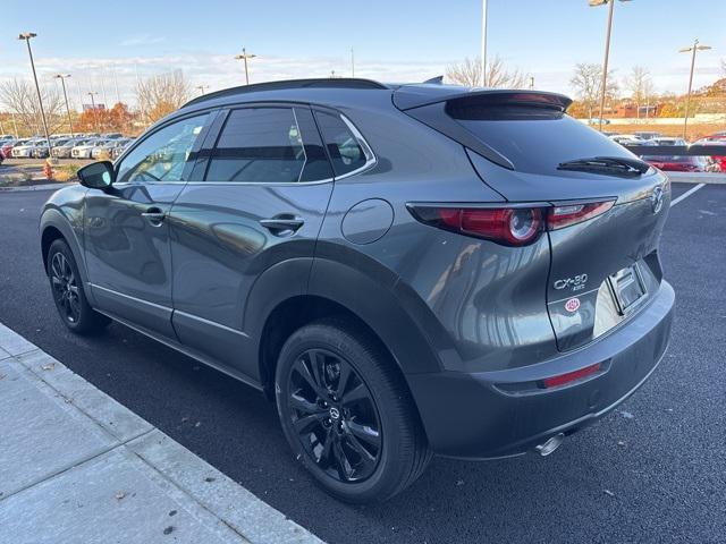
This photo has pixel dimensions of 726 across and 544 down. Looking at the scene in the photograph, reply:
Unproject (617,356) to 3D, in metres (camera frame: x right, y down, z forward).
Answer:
(0.98, 0.32, 2.14)

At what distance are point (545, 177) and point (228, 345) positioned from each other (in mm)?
1737

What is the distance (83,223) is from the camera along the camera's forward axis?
392 cm

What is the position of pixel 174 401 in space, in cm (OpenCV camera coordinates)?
(-115, 79, 341)

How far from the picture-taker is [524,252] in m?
1.89

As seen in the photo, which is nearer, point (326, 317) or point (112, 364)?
point (326, 317)

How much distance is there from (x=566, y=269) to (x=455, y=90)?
954 millimetres

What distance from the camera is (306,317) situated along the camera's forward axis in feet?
8.38

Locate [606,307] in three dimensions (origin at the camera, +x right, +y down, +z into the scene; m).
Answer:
(0.96, 0.14, 2.20)

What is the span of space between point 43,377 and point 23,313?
5.97ft

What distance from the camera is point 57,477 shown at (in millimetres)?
2625

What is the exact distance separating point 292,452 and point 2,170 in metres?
32.7

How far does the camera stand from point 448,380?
1984 mm

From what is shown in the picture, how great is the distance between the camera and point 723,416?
306 centimetres

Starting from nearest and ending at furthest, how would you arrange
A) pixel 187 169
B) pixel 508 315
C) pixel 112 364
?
pixel 508 315 < pixel 187 169 < pixel 112 364

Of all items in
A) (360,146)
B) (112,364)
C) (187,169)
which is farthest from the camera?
(112,364)

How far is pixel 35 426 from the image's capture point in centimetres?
306

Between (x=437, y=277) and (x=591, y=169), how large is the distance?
0.83m

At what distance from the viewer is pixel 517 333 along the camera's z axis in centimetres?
194

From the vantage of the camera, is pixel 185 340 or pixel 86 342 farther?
pixel 86 342

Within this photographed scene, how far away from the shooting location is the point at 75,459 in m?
2.75

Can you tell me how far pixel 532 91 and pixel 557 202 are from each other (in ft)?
2.58

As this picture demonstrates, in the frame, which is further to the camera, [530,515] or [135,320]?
[135,320]
